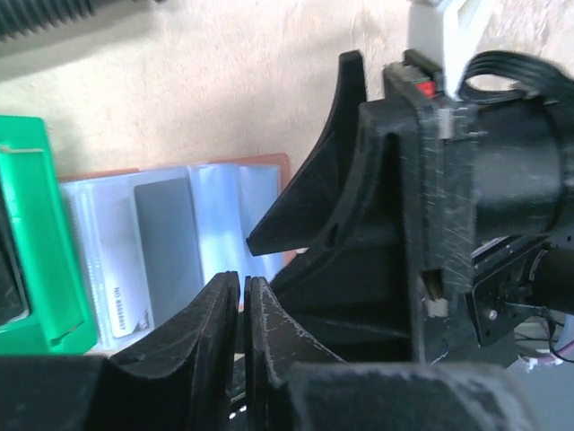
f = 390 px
(1) Figure out the depth difference between point (x=85, y=219) and the closer point (x=563, y=109)
Give it in centimeters.
Solution: 5.5
(2) What's the distance from my viewpoint to point (x=195, y=42)? Give it in centimeters.
Solution: 23.7
(3) which one closer to camera, point (x=464, y=263) or point (x=528, y=385)?
Solution: point (x=464, y=263)
(4) distance from camera to point (x=489, y=39)? Give it in centimeters.
Solution: 36.0
(5) how far is point (x=563, y=109) from point (x=195, y=42) in real life
Give it in centimeters.
Solution: 19.5
(6) I'd like to know the distance between point (x=85, y=219) and point (x=489, y=39). Give it in centimeters.
Solution: 37.0
(7) Is point (x=435, y=343) less than 60 cm out from the lens? True or false?
Solution: True
